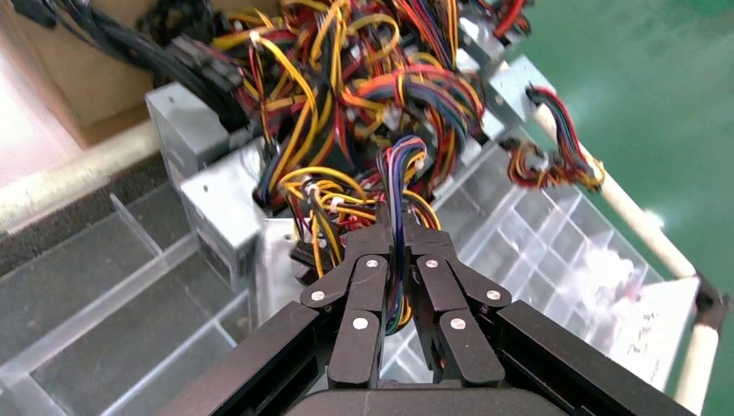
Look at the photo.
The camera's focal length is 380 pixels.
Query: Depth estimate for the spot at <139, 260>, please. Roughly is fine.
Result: Estimated at 38 centimetres.
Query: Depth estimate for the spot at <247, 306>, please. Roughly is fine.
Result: Estimated at 40 centimetres.
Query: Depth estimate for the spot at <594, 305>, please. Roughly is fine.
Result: Estimated at 55 centimetres.
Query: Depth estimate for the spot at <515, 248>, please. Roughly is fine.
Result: Estimated at 56 centimetres.
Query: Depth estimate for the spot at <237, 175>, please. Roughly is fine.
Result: Estimated at 29 centimetres.
